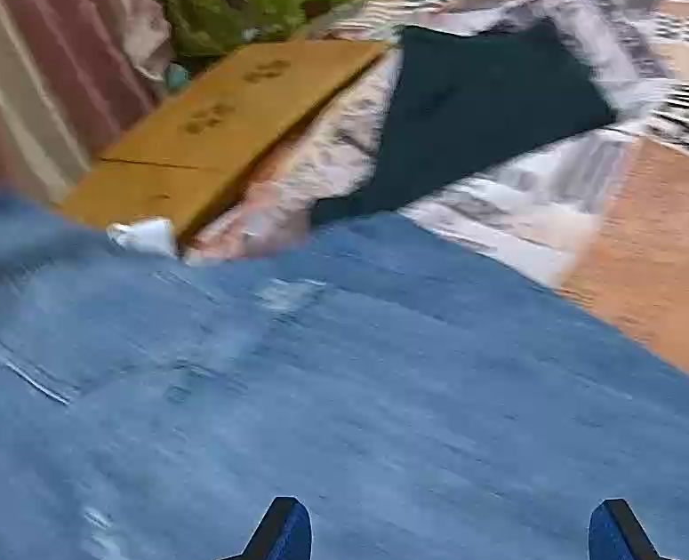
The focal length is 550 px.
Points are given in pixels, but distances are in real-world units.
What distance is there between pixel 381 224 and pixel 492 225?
0.062 meters

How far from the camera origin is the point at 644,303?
236 millimetres

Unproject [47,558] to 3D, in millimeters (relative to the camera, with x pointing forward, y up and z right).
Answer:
(167, -96, -117)

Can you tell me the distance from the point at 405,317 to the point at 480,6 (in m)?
0.599

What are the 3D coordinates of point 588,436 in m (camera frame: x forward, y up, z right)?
(0.169, -0.052, 0.083)

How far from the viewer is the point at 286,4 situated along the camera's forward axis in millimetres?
1406

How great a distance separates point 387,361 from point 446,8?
0.657 metres

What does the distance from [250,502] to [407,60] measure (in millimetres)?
501

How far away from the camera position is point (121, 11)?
155.1cm

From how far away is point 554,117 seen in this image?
0.344 meters

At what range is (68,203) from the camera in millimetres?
749

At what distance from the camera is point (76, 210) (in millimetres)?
719

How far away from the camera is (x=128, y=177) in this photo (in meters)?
0.722

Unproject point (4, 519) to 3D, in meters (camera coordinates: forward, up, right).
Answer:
(0.185, -0.090, -0.149)

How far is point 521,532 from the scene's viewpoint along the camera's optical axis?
146 mm

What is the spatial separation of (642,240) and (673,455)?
0.498 feet

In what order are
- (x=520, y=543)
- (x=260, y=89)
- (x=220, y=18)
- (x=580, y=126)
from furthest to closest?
(x=220, y=18)
(x=260, y=89)
(x=580, y=126)
(x=520, y=543)

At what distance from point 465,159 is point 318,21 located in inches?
32.36

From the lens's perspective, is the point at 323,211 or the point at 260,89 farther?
the point at 260,89

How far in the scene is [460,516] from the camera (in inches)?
6.08

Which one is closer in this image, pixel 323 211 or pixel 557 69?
pixel 557 69

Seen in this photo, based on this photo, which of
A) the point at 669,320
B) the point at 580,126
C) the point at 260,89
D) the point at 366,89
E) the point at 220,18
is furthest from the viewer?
the point at 220,18

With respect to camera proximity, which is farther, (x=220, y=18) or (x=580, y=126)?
(x=220, y=18)
